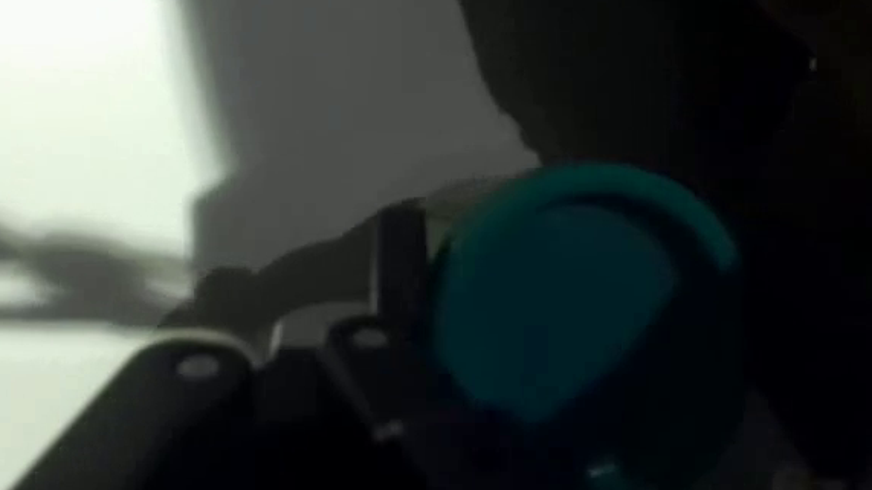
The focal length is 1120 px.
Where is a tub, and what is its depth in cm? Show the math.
Position in the image: (568, 284)
Endpoints: (468, 213), (736, 421)
Size in the image = sqrt((736 - 468)^2 + (421 - 213)^2) = 339 px
Real size: about 4.9 cm
Depth = focal length * real size / size in the image = 1120 * 4.9 / 339 = 16.2 cm
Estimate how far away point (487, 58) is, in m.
0.223
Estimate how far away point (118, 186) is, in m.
0.220
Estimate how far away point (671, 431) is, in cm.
16.2
